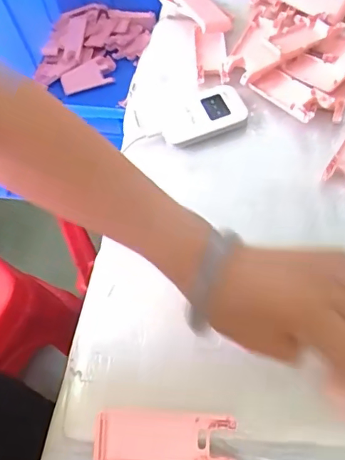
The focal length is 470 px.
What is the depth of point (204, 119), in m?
0.513
